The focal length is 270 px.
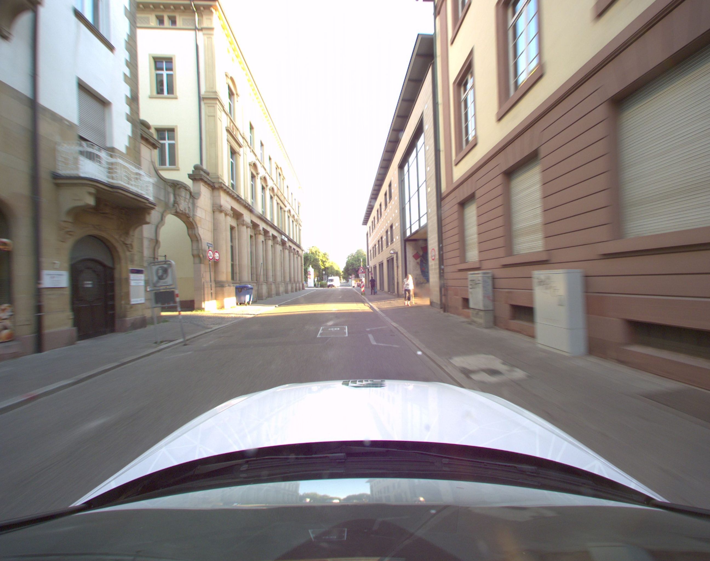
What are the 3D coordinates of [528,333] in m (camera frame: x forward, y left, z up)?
(6.01, -3.82, -1.22)

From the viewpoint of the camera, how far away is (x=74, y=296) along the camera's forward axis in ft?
23.6

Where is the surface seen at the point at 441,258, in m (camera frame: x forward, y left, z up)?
(10.84, -3.33, 0.81)

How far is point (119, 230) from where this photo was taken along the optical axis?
847 centimetres

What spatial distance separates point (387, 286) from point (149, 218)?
65.2 ft

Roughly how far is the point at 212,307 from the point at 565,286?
606 inches

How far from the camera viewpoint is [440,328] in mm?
7728

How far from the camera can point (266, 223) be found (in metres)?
24.7

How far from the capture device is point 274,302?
67.3 ft

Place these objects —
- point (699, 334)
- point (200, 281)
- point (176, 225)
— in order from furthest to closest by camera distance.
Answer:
point (176, 225)
point (200, 281)
point (699, 334)

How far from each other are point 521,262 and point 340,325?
18.6ft

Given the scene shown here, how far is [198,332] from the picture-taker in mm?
8938

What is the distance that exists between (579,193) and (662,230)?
1.34 meters

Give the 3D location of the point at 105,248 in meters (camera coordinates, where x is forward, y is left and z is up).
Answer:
(8.52, 8.18, 0.96)

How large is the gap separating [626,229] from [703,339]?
1.74 meters

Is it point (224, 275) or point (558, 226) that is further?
point (224, 275)

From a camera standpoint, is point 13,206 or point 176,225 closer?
point 13,206

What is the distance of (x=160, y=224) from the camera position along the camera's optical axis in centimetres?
1100

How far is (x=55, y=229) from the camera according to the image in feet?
21.6

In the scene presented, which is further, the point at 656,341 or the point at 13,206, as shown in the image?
the point at 13,206

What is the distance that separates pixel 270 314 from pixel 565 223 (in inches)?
481

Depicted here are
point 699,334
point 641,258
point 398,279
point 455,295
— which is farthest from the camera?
point 398,279

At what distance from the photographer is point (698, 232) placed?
10.1 ft
